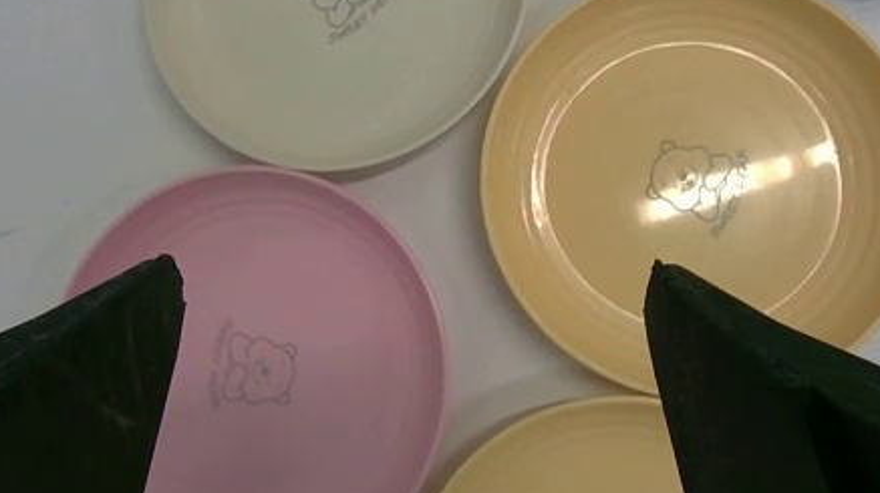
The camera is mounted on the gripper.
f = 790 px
[request] Camera view: the round yellow-orange plate near (x=701, y=121) left or right of the gripper?
[reply] right
[request] Determine the axial distance between the fingertips and the round yellow-orange plate near (x=701, y=121). Use centimeters. Digits only.
[reply] 18.5
[request] How far does the TCP still need to travel forward to reach the level of the pink plate near (x=299, y=433) in centimeters? Digits only.
[reply] 7.3
[request] Give me the side offset to the pink plate near (x=299, y=433), measured from the fingertips. Use centimeters. Digits only. Positive means right.
[reply] -6.8
